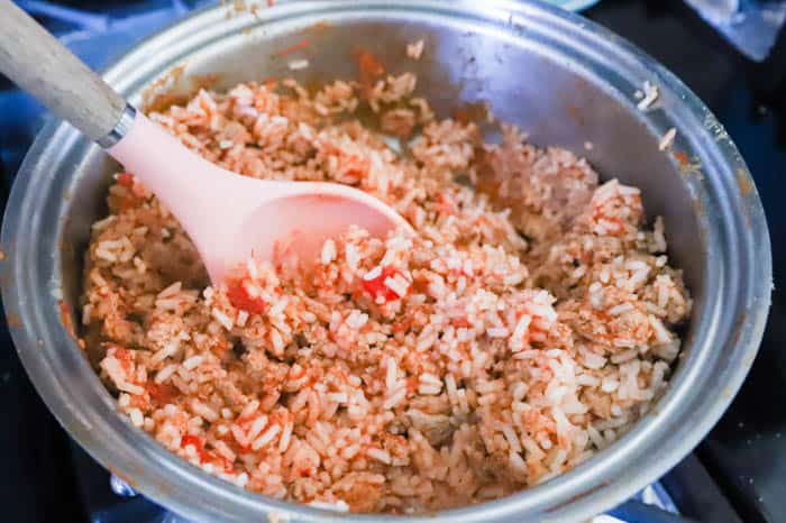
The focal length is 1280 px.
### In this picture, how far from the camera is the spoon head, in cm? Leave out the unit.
46.6

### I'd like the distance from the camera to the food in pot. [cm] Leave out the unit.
45.2

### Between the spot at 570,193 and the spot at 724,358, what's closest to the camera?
spot at 724,358

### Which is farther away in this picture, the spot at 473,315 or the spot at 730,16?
spot at 730,16

